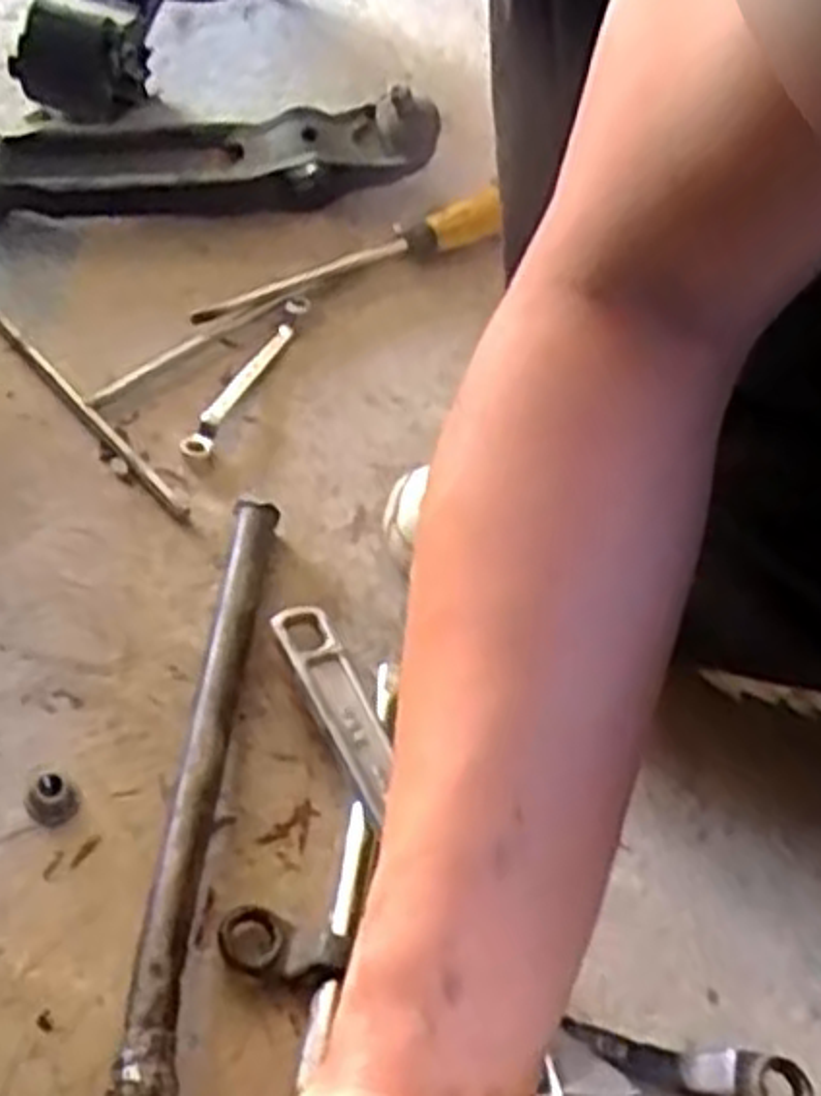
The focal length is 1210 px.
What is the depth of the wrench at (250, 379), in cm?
71.7
